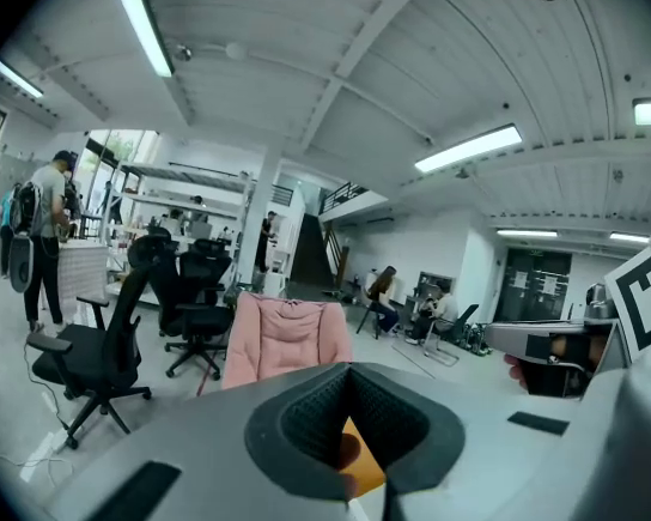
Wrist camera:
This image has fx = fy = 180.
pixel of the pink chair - <286, 340>
